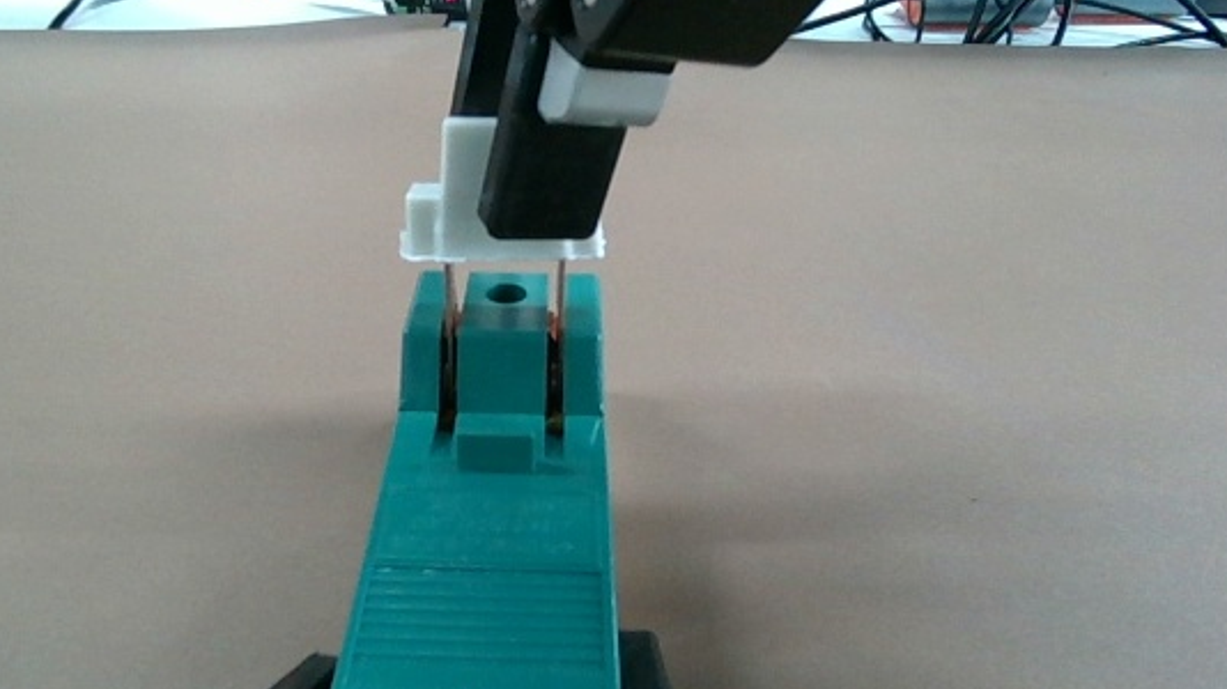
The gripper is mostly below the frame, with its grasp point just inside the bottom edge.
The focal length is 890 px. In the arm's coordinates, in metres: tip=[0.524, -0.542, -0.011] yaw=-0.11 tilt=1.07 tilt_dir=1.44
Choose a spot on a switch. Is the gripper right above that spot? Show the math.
Switch: pixel (481, 593)
Going straight down, the gripper lands at: (477, 684)
Gap right in the image ≈ 0.002 m
Gap up in the image ≈ -0.007 m (measured in the arm's xy plane; from this camera angle, the point appears above the landing spot)
Image right, in the arm's axes = (cos(yaw), sin(yaw)) = (cos(-0.11), sin(-0.11)) = (0.994, -0.110)
Image up, in the arm's axes = (-sin(yaw), cos(yaw)) = (0.110, 0.994)
Move = gap right × image right + gap up × image up = 0.002 × (0.994, -0.110) + (-0.007) × (0.110, 0.994) = (0.001, -0.007) m
Goal = tip + move = (0.524, -0.542) + (0.001, -0.007) = (0.525, -0.549) m
Length of the move = √(0.001² + (-0.007)²) = 0.007 m
Lined up (within 0.02 m)? 0.007 < 0.02, so yes
